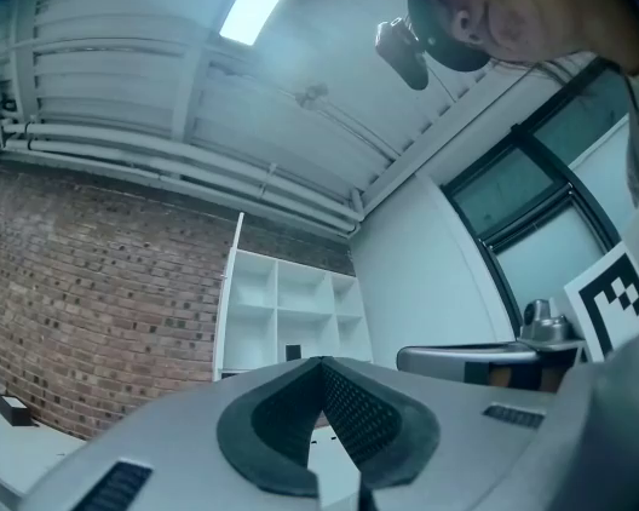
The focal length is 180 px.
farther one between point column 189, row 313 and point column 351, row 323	Point column 351, row 323.
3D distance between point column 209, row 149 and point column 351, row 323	191.5 cm.
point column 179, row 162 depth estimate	107.9 cm.
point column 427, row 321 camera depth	116.2 cm.
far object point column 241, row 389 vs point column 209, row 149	Point column 209, row 149.
